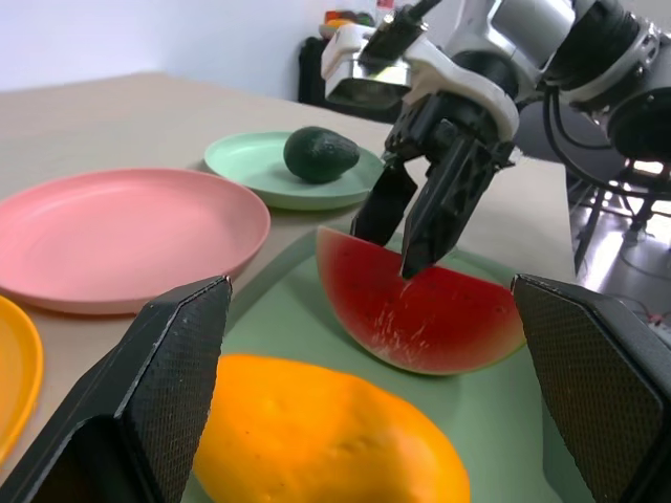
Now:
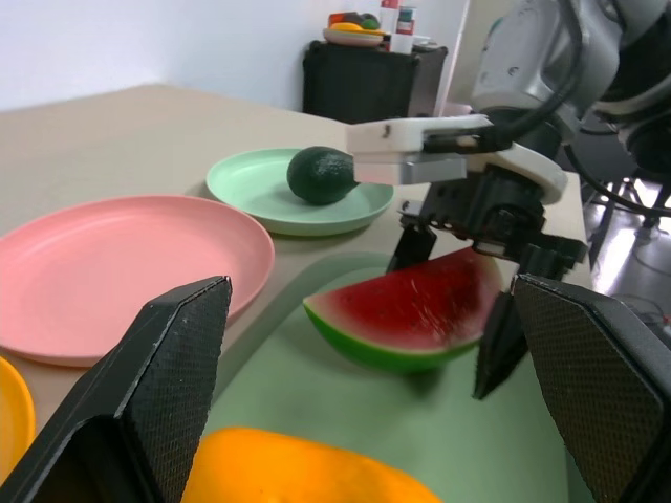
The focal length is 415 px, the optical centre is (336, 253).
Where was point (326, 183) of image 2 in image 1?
[322, 161]
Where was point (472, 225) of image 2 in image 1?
moved
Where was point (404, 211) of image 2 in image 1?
moved
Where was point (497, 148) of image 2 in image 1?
moved
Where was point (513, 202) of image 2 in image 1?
moved
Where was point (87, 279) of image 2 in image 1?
[88, 240]
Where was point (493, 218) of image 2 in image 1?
moved
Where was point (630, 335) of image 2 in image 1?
on the gripper
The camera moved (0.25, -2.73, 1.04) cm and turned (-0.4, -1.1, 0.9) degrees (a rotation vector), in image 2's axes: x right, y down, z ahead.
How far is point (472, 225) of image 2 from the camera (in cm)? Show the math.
Same point in image 1: it moved, so can't triangulate
Depth ~ 21.4 cm
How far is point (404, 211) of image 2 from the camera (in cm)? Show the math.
Same point in image 1: it moved, so can't triangulate
Depth ~ 27.9 cm
